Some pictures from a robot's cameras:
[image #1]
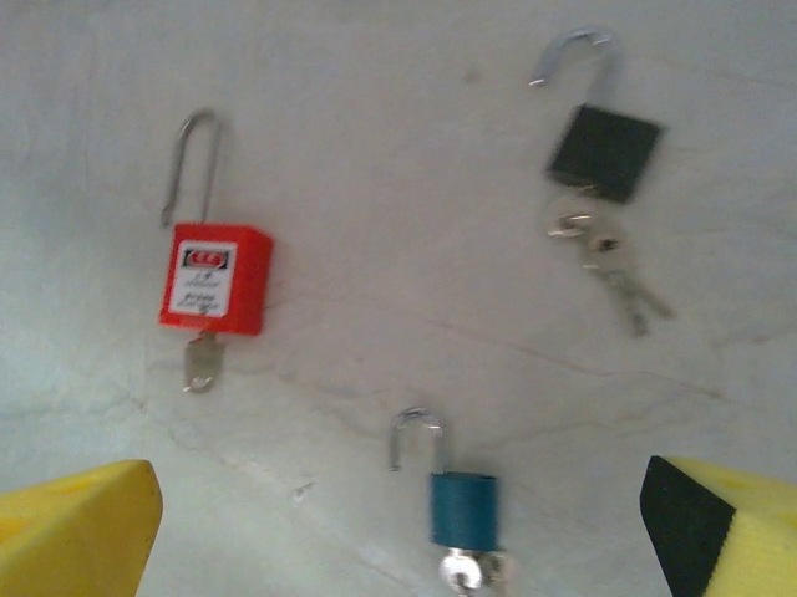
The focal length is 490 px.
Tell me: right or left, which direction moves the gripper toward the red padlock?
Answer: Left.
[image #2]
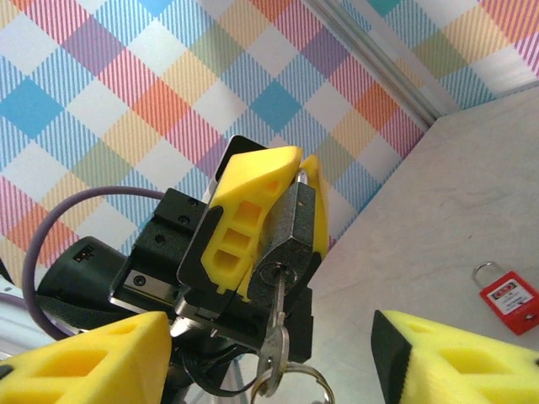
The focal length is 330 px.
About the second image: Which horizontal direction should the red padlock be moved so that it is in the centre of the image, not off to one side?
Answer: Left.
